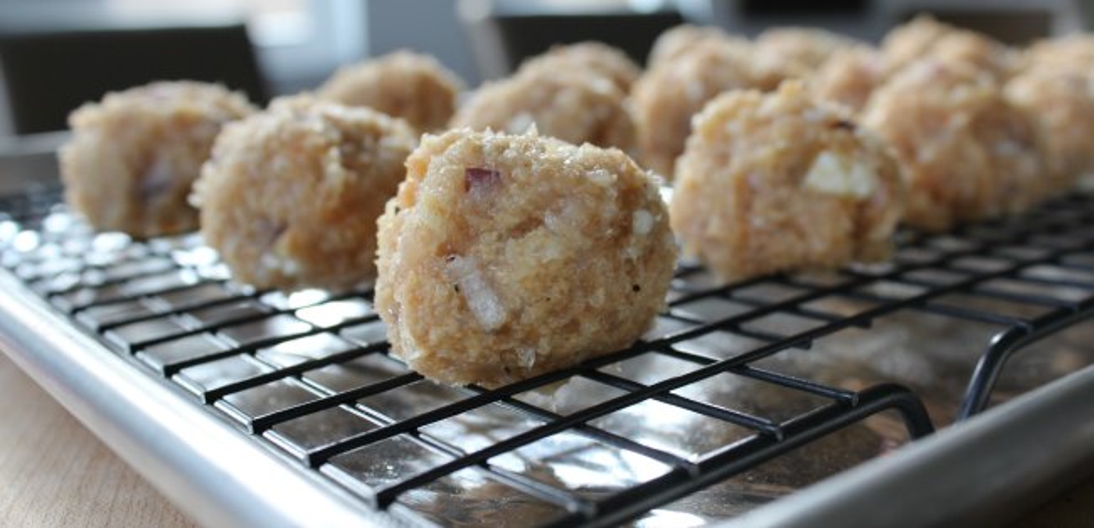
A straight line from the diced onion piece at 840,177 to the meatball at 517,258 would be 8.1 cm long.
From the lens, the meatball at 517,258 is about 22.9 cm away.
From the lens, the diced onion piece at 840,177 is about 28.9 cm away.
